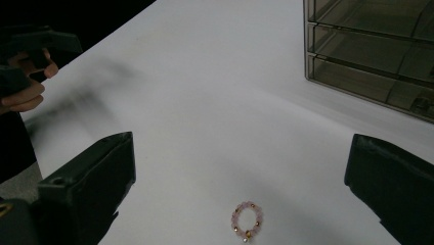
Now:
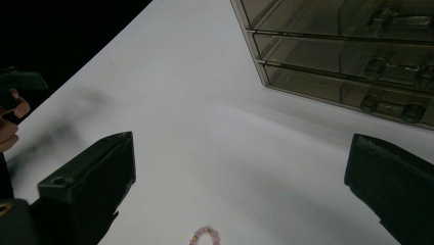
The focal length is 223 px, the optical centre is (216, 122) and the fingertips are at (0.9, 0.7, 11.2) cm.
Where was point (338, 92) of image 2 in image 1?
[386, 92]
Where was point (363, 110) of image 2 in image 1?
[412, 113]
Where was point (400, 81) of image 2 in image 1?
out of view
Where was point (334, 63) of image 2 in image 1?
[391, 63]
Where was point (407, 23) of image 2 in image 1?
out of view
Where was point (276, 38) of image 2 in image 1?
[332, 31]
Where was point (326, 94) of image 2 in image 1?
[372, 93]
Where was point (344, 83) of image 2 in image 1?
[395, 84]
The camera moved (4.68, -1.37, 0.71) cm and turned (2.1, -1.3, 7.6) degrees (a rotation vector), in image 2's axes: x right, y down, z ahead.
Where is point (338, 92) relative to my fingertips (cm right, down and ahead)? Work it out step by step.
Same point in image 1: (386, 92)
Lens distortion: small
With the camera's turn undone = (386, 92) rotated by (-2.1, 1.3, -7.6) degrees = (388, 77)
Parallax in x = 388 - 338 = 50 px
Pixels from centre = 388 - 216 = 172 px
Depth = (focal length * move right - pixels from centre * move ahead) / parallax = (223 * 4.68 - 172 * 0.71) / 50 = (1043.64 - 122.12) / 50 = 921.52 / 50 = 18.4 cm
Right of the camera = (x - centre x) * depth / focal length = (338 - 216) * 18.4 / 223 = 10.1 cm
Down from the camera = (y - centre y) * depth / focal length = (92 - 122) * 18.4 / 223 = -2.5 cm
Offset = (right, down, depth) - fingertips = (10.1, -2.5, 18.4) - (0.9, 0.7, 11.2) = (9.2, -3.2, 7.2) cm
Between the fingers? no
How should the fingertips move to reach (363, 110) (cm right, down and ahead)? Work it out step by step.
Same point in image 1: (412, 113)
Lens distortion: small
With the camera's turn undone = (412, 113) rotated by (-2.1, 1.3, -7.6) degrees = (418, 94)
Parallax in x = 418 - 363 = 55 px
Pixels from centre = 418 - 216 = 202 px
Depth = (focal length * move right - pixels from centre * move ahead) / parallax = (223 * 4.68 - 202 * 0.71) / 55 = (1043.64 - 143.42) / 55 = 900.22 / 55 = 16.4 cm
Right of the camera ~ 11.0 cm
Down from the camera ~ -0.9 cm
Offset = (right, down, depth) - fingertips = (11.0, -0.9, 16.4) - (0.9, 0.7, 11.2) = (10.1, -1.6, 5.2) cm
Between the fingers? no
